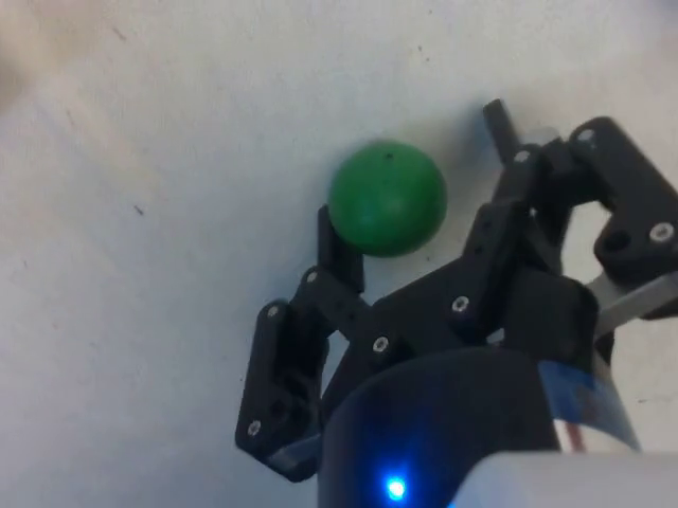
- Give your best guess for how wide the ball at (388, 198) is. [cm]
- Around 4.2 cm
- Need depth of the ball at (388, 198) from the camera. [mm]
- Around 221 mm
